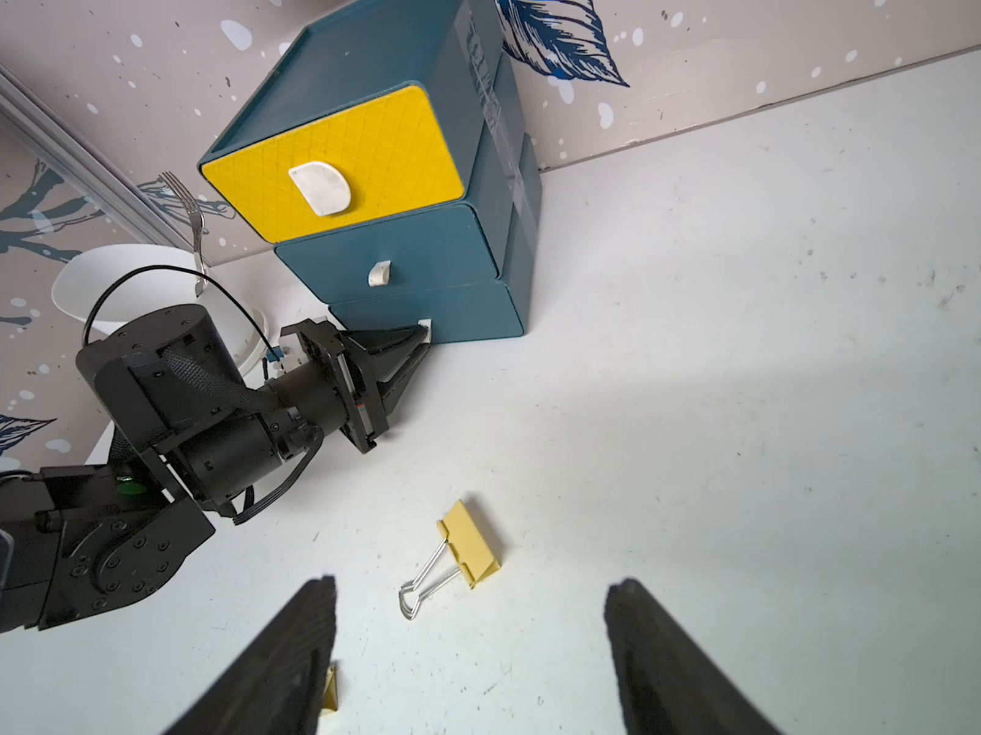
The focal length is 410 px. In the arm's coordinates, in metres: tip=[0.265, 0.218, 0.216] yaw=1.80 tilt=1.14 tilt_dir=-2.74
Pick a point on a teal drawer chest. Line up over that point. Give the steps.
Teal drawer chest: at (386, 299)
Where the gripper would land: (591, 661)
Gap right in the image: about -0.130 m
Gap up in the image: about 0.254 m
Image right, in the arm's axes = (cos(yaw), sin(yaw)) = (cos(1.80), sin(1.80)) = (-0.227, 0.974)
Image up, in the arm's axes = (-sin(yaw), cos(yaw)) = (-0.974, -0.227)
Move = gap right * image right + gap up * image up = -0.130 * (-0.227, 0.974) + 0.254 * (-0.974, -0.227) = (-0.218, -0.184) m
Target = tip + move = (0.265, 0.218) + (-0.218, -0.184) = (0.047, 0.034) m
Length of the move = sqrt((-0.218)^2 + (-0.184)^2) = 0.285 m
Lined up before moving (within 0.02 m)? 0.285 >= 0.02, so no
